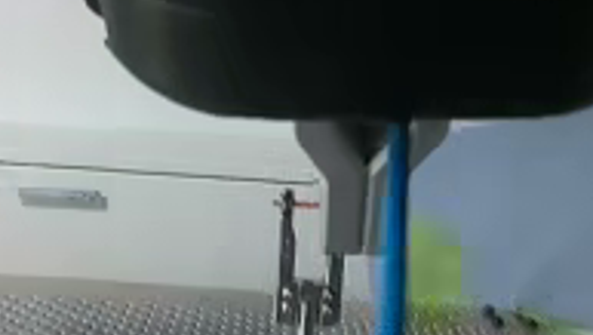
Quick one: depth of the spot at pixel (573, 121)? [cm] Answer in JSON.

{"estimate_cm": 130.0}

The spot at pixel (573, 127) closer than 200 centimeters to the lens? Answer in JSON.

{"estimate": true}

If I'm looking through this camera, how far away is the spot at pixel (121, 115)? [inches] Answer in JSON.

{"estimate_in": 60.8}

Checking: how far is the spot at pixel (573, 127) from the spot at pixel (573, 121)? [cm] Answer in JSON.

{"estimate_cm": 1.3}

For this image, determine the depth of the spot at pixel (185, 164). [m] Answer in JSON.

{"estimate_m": 1.340}

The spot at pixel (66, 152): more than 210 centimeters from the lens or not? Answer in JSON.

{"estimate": false}

